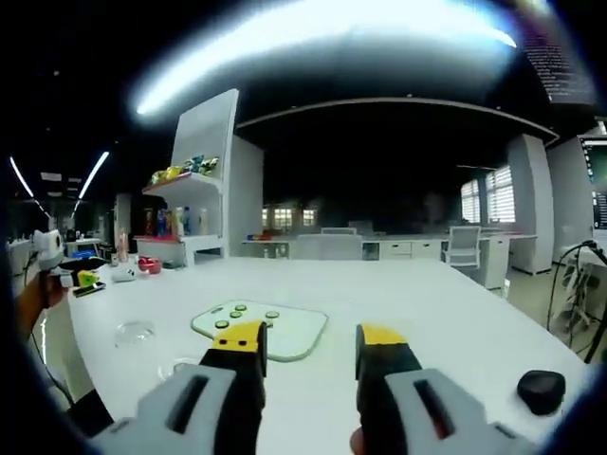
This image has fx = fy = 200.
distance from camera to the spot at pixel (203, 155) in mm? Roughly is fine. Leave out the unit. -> 1114
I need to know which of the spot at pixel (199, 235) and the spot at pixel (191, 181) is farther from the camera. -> spot at pixel (199, 235)
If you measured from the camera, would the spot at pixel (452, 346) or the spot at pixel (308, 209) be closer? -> spot at pixel (452, 346)
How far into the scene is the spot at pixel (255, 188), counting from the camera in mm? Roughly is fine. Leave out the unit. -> 3878
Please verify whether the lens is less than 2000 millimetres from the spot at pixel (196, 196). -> yes
